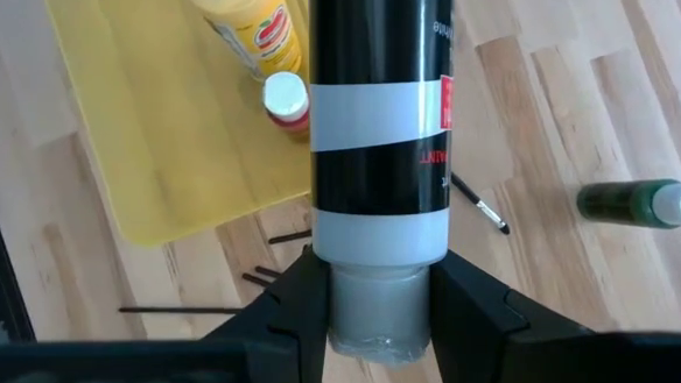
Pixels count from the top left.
Let me know how far beyond the black bottle at column 379, row 120 pixel column 28, row 196 sits along the viewing direction.
1. 0.263 metres 2. 0.776 metres 3. 1.333 metres 4. 0.451 metres

1.

what is the distance from camera to pixel column 378, row 375 minus the distance to pixel column 383, row 121
1. 0.254 metres 2. 0.729 metres 3. 0.361 metres 4. 0.513 metres

1.

In this photo, does pixel column 324, row 317 lie less than 0.1 metres from the point the shot was taken from?
1. Yes 2. No

1.

what is distance of pixel column 215, row 298 to the camera
1. 0.335 metres 2. 0.174 metres

1.

Checking: how far is pixel column 7, row 105 from my camera right now?
1. 0.341 metres 2. 0.654 metres

1.

Guess how far pixel column 116, row 191 is from the lens.
1. 0.159 metres 2. 0.331 metres

2.

